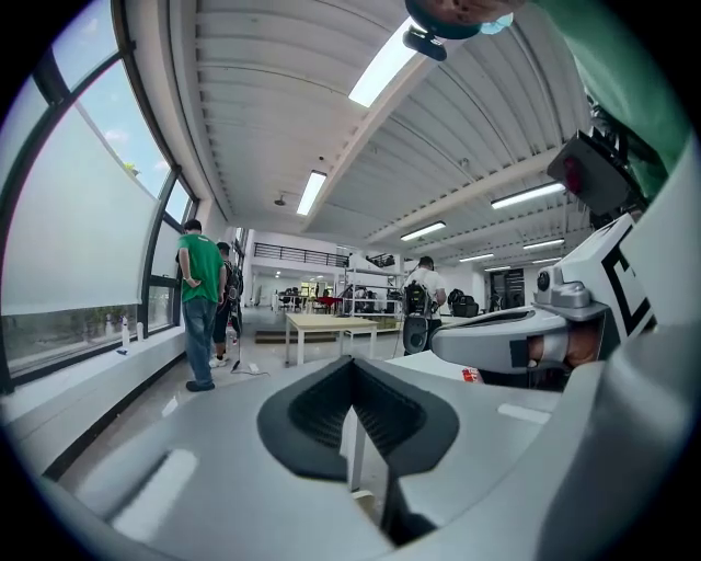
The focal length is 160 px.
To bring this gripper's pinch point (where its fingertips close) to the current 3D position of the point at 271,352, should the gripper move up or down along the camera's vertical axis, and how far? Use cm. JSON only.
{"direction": "down", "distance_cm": 122.5}

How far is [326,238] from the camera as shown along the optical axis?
442.8 centimetres

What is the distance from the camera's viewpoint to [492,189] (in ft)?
6.109

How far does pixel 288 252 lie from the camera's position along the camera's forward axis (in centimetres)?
499.6

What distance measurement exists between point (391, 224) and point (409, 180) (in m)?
1.556

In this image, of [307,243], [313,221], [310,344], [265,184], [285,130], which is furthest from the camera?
[307,243]

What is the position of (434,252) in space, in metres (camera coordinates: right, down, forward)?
(2.633, -0.808, 4.783)

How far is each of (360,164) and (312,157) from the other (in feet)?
2.205

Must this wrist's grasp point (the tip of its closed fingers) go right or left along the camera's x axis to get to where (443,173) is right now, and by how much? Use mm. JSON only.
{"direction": "right", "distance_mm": 1371}

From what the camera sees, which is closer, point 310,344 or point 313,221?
point 310,344

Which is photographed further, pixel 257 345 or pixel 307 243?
pixel 307 243

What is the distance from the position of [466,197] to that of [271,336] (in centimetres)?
448.7

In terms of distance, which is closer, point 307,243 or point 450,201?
point 450,201

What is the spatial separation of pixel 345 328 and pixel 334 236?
3.242 metres

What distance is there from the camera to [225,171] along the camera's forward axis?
198.4 cm

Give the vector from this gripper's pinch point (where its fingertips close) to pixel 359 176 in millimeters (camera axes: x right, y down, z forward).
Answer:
(151, -1620, 2204)

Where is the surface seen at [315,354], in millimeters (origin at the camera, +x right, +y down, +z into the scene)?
(-588, 1338, 2731)

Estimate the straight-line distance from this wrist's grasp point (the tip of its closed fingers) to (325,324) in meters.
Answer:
1.681

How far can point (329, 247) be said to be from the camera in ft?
18.128

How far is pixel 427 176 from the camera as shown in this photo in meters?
2.135

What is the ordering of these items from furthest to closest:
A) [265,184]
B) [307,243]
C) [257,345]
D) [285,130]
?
[307,243], [257,345], [265,184], [285,130]

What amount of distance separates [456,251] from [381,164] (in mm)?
3955

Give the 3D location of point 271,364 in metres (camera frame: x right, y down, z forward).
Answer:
(-1.120, 1.230, 2.086)

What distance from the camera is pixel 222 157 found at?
5.538ft

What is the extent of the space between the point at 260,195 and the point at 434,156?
3007 millimetres

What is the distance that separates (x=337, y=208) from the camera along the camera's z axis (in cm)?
329.4

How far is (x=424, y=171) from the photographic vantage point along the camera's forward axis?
80.18 inches
